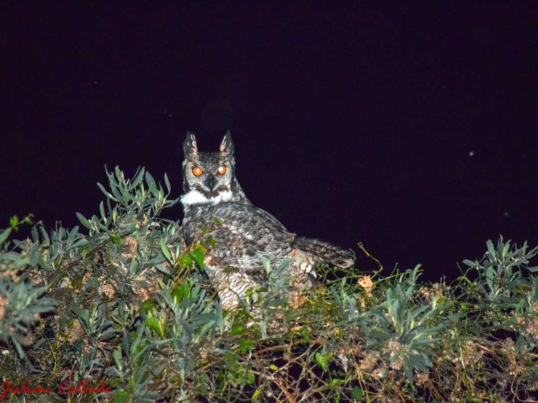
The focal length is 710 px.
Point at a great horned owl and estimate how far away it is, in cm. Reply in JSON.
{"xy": [244, 230], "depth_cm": 172.8}
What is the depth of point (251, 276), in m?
1.620
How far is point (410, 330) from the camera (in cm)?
114.9
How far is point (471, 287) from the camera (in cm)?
130.4
